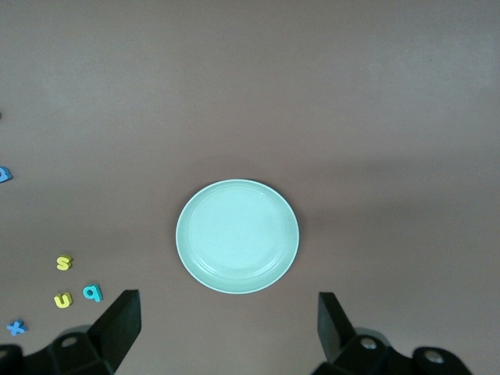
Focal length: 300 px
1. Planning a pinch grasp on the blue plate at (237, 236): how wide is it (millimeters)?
200 mm.
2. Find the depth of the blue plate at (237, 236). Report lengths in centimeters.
51.1 cm.
